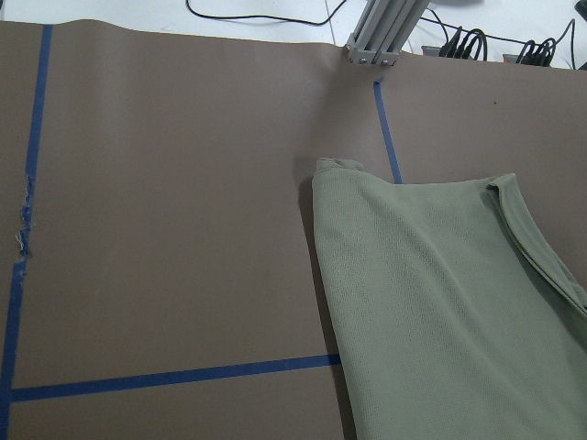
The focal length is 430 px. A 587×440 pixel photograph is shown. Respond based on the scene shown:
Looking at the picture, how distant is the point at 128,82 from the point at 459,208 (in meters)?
0.41

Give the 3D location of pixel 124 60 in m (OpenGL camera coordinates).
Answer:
(-0.196, 0.188, -0.493)

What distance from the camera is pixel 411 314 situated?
0.45 meters

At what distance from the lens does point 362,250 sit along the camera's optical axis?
1.523 feet

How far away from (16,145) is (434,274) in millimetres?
456

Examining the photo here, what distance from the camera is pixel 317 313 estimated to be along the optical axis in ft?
1.41

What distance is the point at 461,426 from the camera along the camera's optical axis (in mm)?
409

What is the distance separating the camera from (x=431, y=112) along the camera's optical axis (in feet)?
1.89

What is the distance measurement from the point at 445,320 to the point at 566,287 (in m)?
0.17

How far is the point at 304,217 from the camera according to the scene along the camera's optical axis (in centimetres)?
46.9

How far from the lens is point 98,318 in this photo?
1.241ft

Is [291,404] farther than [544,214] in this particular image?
No

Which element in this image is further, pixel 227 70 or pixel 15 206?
pixel 227 70

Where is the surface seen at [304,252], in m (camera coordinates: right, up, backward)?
(0.012, -0.032, -0.452)

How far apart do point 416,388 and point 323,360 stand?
95 millimetres

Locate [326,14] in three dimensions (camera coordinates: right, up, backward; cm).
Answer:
(5.8, 36.8, -75.2)

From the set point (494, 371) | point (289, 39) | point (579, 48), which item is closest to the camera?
point (494, 371)

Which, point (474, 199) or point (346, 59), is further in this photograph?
point (346, 59)

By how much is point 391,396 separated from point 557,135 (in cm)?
46.3

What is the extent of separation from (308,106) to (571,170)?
1.258 feet

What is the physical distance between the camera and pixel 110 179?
0.43 meters

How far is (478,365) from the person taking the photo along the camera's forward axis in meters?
0.44

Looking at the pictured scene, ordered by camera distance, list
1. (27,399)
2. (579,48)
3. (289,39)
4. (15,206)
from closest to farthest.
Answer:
1. (27,399)
2. (15,206)
3. (289,39)
4. (579,48)
